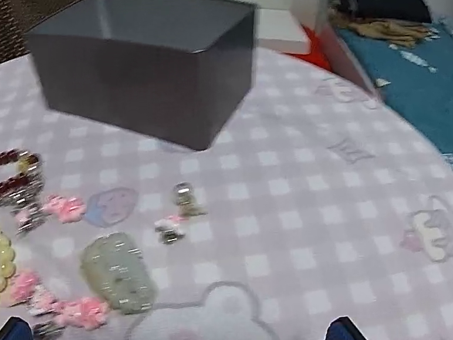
The straight-line distance between the jewelry seen at (114, 272) and the grey box seen at (144, 66) is 11 centimeters.
To fit around the jewelry seen at (114, 272), the fingers should spread 3 centimeters.
